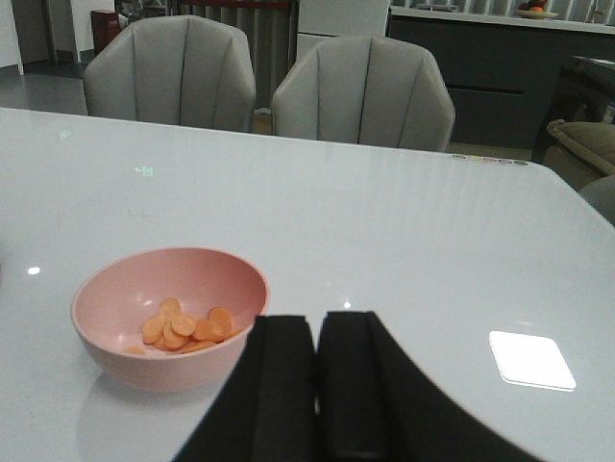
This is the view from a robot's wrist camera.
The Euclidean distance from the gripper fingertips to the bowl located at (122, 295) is 288 mm.
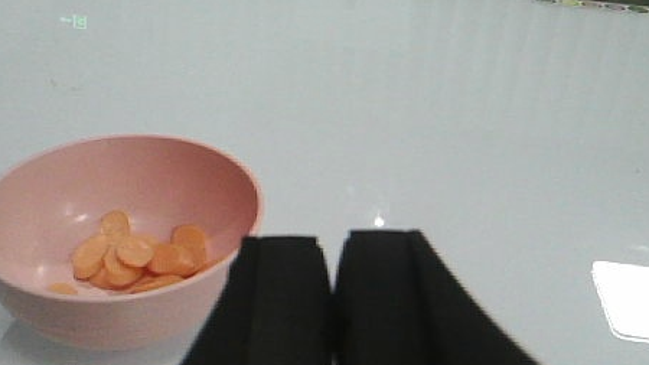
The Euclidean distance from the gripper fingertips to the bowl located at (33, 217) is 286 mm.
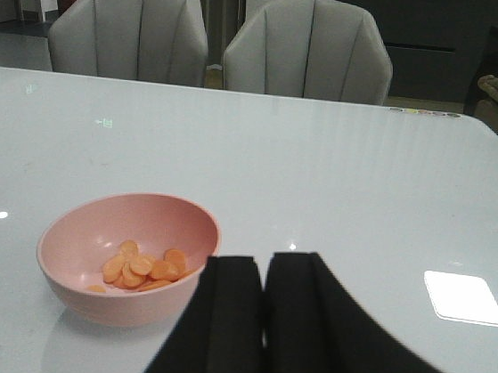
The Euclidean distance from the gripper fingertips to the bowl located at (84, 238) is 288 mm.
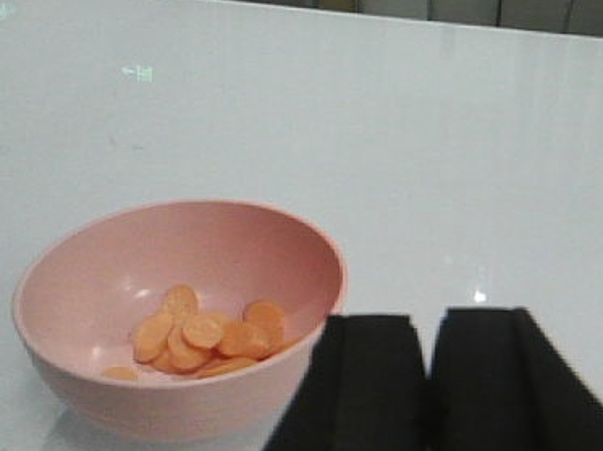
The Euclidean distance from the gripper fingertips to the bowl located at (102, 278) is 287 mm.
